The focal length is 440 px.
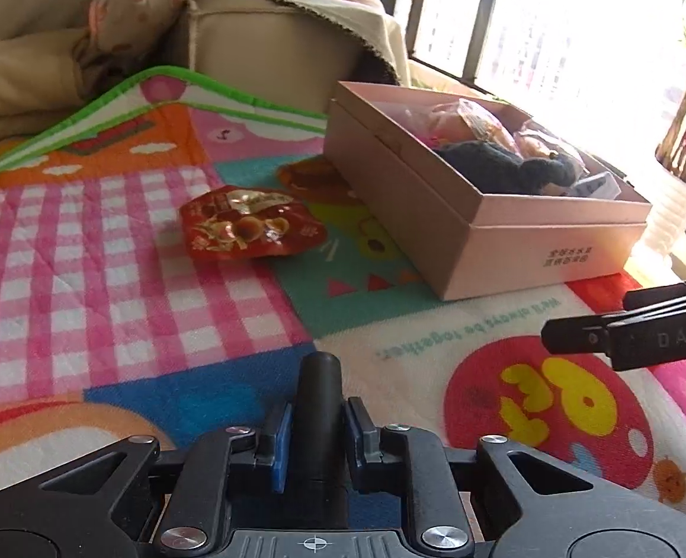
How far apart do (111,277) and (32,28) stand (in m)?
0.871

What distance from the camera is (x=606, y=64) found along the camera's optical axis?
72.88 inches

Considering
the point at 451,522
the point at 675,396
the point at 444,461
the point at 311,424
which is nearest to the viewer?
the point at 451,522

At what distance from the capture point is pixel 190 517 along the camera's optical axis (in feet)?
0.203

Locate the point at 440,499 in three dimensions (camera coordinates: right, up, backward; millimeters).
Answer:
(18, -39, -70)

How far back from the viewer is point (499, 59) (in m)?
2.422

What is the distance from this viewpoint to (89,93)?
51.0 centimetres

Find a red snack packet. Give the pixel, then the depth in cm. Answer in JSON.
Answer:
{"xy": [253, 222], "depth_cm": 24.3}

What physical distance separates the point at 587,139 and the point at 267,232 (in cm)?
243.3

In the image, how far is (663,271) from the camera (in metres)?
0.387

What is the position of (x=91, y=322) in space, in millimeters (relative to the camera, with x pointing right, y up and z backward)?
(-119, -19, -186)

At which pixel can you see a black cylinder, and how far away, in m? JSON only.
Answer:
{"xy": [320, 415], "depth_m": 0.132}

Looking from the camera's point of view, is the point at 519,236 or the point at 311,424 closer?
the point at 311,424

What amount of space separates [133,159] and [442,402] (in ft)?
0.964

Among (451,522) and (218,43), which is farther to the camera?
(218,43)

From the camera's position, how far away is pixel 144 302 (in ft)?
0.668

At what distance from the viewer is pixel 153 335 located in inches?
7.45

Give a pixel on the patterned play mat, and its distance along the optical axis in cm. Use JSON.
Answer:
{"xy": [87, 290], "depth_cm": 20.1}

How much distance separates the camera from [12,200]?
0.809 feet

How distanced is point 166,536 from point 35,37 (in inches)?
33.72
